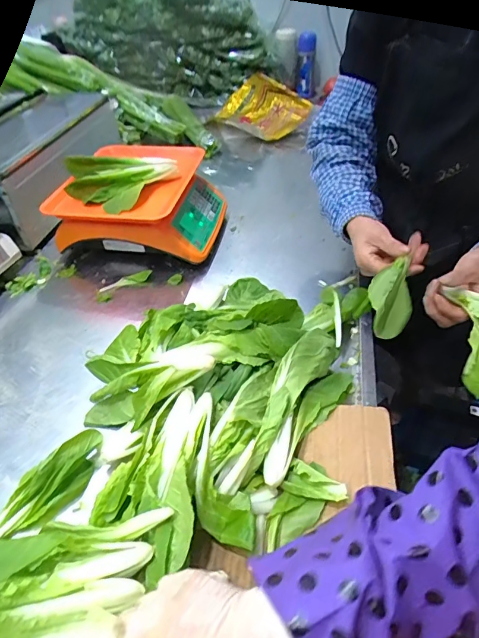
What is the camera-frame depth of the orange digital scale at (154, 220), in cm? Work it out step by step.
Edges: (43, 202), (225, 219)
Physical size parallel to the image plane: about 35.4 cm
Size in the image = sqrt((225 - 43)^2 + (219 - 202)^2) = 183 px
Focal length: about 430 px
Distance = focal length * physical size / size in the image = 430 * 35.4 / 183 = 83.2 cm
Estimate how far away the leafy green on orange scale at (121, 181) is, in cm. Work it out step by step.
Edges: (66, 168), (177, 170)
Physical size parallel to the image plane: about 19.8 cm
Size in the image = sqrt((177 - 66)^2 + (170 - 168)^2) = 111 px
Distance = focal length * physical size / size in the image = 430 * 19.8 / 111 = 76.7 cm
